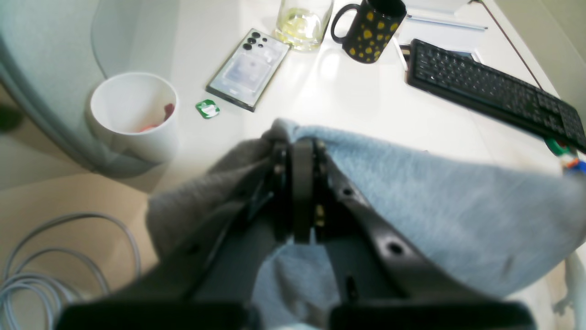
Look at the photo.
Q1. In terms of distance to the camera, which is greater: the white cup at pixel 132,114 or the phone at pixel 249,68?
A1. phone

